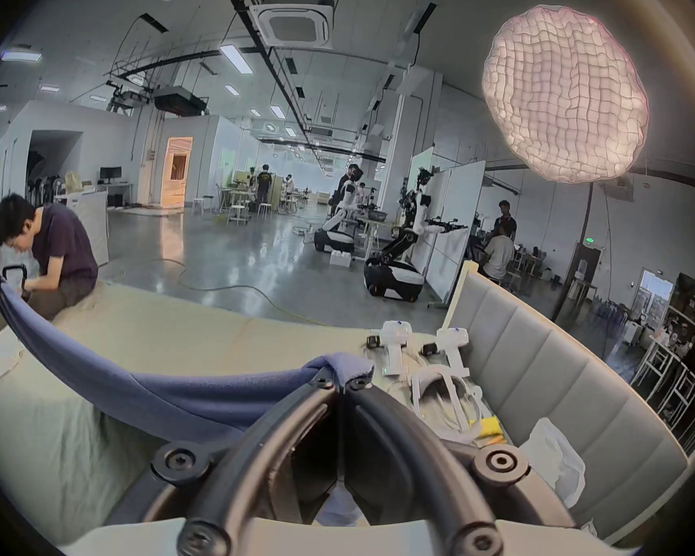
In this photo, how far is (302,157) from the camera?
6.120 metres

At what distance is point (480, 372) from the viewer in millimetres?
704

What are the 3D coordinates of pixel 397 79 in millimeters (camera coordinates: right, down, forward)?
(1336, -5184, 4440)

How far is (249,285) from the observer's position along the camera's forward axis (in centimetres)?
222.1

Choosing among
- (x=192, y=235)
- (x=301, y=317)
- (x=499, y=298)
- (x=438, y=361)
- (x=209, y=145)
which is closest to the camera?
(x=499, y=298)

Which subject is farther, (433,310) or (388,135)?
(388,135)

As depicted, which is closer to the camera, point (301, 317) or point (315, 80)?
point (301, 317)

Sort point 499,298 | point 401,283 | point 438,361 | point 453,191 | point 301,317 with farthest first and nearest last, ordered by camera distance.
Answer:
point 453,191
point 401,283
point 301,317
point 438,361
point 499,298

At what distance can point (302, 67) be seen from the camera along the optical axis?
4462 mm

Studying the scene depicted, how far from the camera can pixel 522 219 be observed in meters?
6.436

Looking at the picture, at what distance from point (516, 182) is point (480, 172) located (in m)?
6.447

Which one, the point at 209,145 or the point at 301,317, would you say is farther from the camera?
the point at 209,145

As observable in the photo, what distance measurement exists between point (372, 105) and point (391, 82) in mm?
1013

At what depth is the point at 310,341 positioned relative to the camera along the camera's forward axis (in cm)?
85.5

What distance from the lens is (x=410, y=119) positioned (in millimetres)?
4755

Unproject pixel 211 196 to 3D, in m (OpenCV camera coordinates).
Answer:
(-3.758, -2.207, 5.364)

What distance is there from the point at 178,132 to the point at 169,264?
5.626 metres

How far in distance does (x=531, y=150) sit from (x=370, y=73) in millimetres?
6193

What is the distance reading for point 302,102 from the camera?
18.954 feet

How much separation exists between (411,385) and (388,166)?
5.635 metres

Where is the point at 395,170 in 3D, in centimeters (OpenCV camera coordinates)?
(120.8, -267.2, 522.8)

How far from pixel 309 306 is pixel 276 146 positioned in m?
5.959

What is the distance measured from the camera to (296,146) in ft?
19.647
